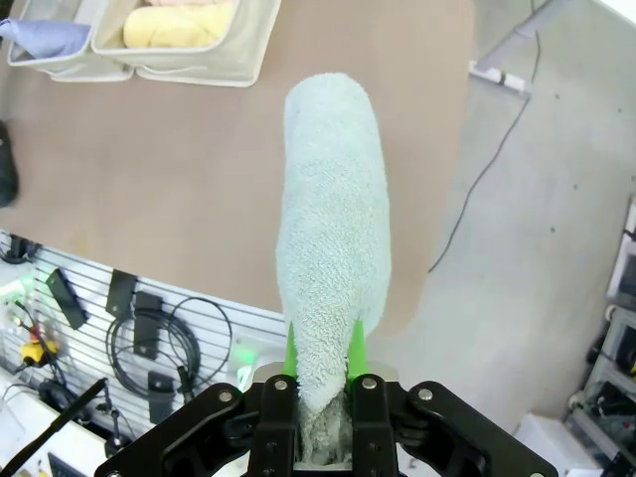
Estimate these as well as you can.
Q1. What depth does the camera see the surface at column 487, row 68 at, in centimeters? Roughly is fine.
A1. 121 centimeters.

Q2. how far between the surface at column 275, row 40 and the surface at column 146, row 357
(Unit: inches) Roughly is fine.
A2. 27 inches.

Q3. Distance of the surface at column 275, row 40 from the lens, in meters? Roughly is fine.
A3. 0.49 meters.

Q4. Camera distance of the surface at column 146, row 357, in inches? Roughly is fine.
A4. 28 inches.

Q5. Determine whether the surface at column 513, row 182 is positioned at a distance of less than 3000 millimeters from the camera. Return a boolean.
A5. True

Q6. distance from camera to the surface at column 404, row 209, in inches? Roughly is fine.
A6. 20 inches.

